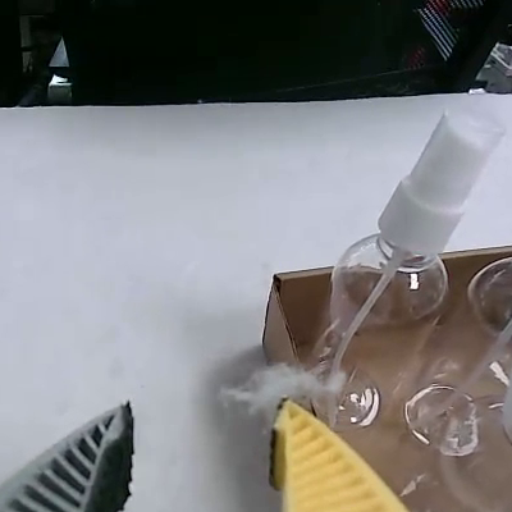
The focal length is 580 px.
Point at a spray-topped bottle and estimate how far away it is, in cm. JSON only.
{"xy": [388, 282], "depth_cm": 20.7}
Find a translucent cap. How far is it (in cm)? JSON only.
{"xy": [423, 213], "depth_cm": 18.2}
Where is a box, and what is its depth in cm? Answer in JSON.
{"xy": [300, 295], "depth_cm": 26.4}
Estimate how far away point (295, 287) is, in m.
0.26
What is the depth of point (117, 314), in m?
0.31
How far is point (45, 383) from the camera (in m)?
0.29
